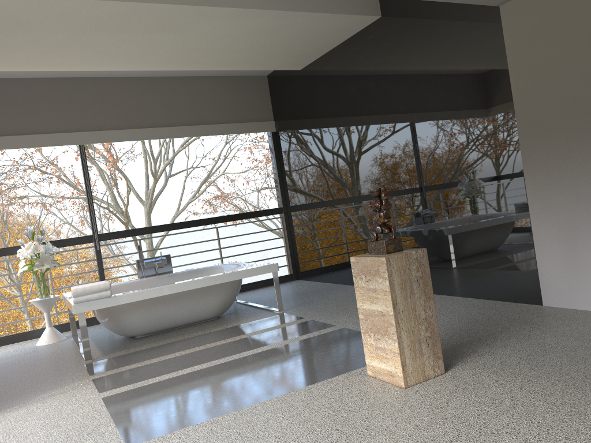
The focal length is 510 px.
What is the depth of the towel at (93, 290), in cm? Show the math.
Endpoints: (71, 295), (110, 287)
True size ~ 35.2 cm
Size in pixels = sqrt((110 - 71)**2 + (295 - 287)**2) = 40 px
Depth = focal length * true size / size in pixels = 510 * 35.2 / 40 = 448.8 cm
